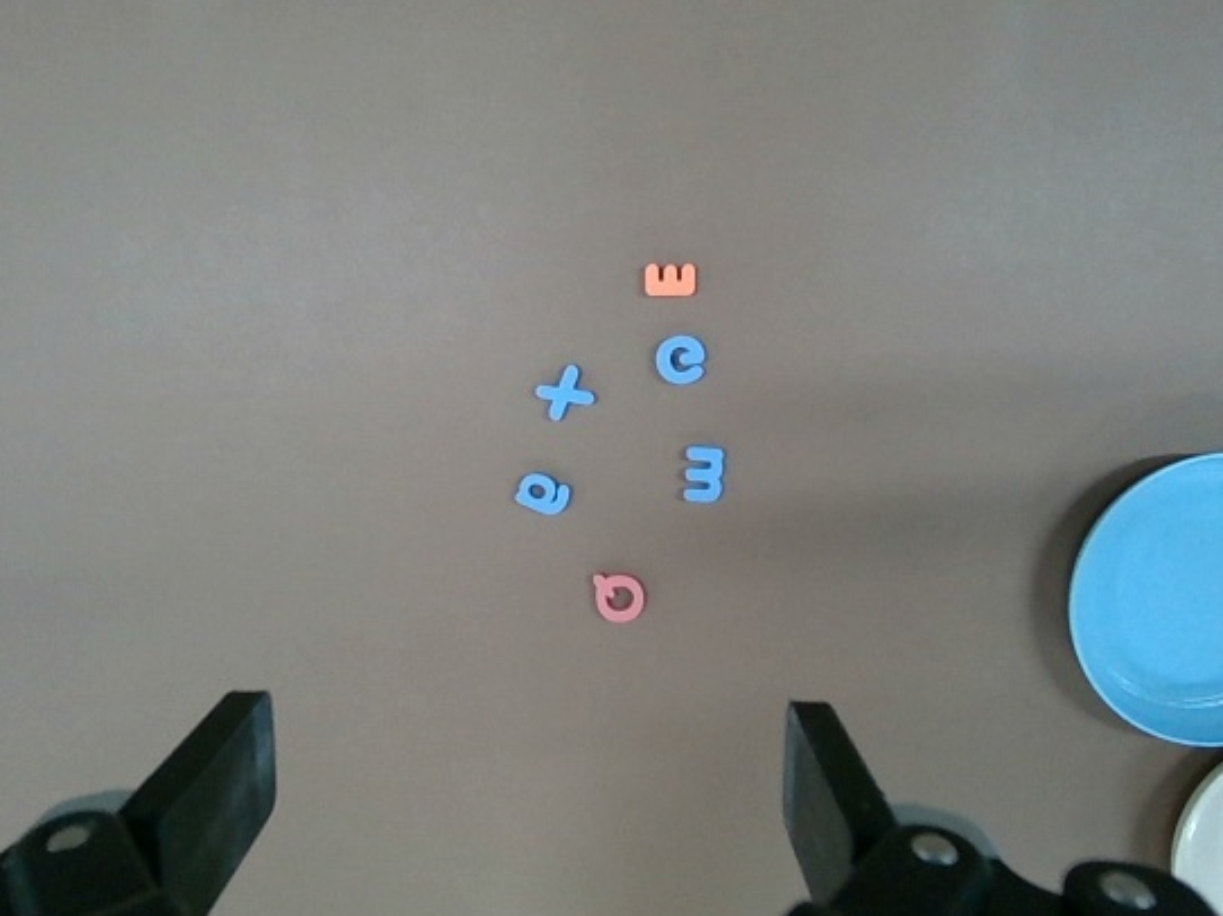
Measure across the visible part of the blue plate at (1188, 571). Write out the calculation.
Physical size ~ 18.9 cm
Opposite edges: (1184, 461), (1184, 743)
Size in pixels = 743 - 461 = 282 px
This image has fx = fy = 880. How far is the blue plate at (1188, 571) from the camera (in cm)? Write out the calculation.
Depth = focal length * physical size / size in pixels = 880 * 18.9 / 282 = 59.0 cm
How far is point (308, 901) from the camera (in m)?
0.63
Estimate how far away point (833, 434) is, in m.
0.58
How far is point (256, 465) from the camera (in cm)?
59.2
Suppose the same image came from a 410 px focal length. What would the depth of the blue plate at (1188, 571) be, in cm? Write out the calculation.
Depth = focal length * physical size / size in pixels = 410 * 18.9 / 282 = 27.5 cm
